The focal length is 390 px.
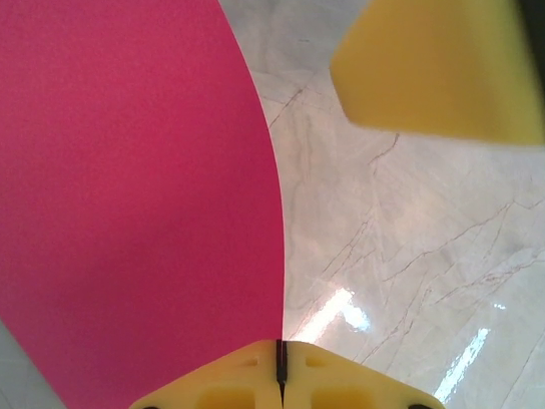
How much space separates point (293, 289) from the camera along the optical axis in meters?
0.152

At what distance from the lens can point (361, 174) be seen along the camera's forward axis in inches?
6.83

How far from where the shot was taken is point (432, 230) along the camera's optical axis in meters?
0.188

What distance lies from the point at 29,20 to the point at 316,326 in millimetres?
142

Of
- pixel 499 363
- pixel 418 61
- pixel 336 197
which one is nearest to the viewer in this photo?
pixel 418 61

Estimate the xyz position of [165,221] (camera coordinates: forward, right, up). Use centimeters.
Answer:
(13.2, -3.6, -0.6)

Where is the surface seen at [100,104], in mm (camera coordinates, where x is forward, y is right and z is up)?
(128, -55, 32)

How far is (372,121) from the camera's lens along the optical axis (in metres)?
0.077

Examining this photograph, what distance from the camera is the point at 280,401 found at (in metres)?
0.063

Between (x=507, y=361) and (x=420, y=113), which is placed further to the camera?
(x=507, y=361)

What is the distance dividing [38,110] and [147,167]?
0.035 metres

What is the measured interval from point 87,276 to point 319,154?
0.098 m

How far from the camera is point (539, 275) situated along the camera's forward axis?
0.727ft

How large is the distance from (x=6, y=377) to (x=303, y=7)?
0.564 ft

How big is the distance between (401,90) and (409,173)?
0.416ft

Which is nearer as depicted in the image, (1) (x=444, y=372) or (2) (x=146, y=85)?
(2) (x=146, y=85)

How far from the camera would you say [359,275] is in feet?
0.546

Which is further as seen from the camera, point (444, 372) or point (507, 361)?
point (507, 361)

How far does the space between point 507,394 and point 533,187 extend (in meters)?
0.118

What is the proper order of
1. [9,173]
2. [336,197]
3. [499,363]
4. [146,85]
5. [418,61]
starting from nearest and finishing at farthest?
[418,61], [9,173], [146,85], [336,197], [499,363]

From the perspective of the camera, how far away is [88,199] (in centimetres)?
12.2

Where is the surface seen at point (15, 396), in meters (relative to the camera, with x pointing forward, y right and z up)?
(0.110, -0.072, -0.054)

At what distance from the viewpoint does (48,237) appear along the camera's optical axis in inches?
4.58
